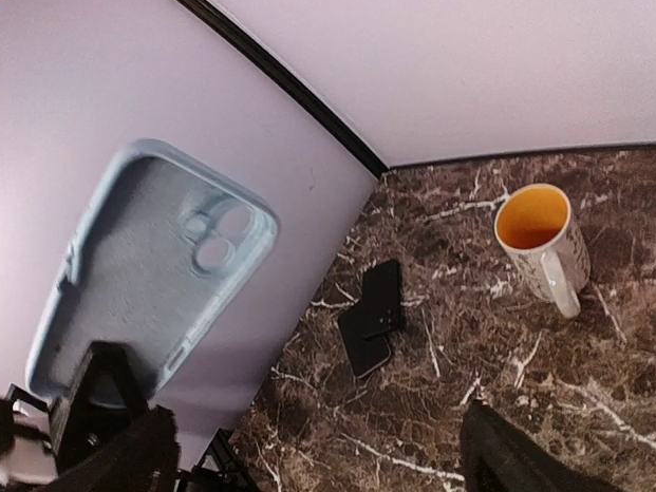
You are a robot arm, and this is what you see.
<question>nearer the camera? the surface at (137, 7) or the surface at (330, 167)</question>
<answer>the surface at (137, 7)</answer>
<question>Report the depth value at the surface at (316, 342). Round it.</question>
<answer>about 66 centimeters</answer>
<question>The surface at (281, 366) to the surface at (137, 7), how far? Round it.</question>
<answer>about 80 centimeters</answer>
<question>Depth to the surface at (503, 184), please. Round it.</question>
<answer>about 54 centimeters</answer>
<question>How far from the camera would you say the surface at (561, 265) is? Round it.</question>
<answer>about 29 centimeters</answer>
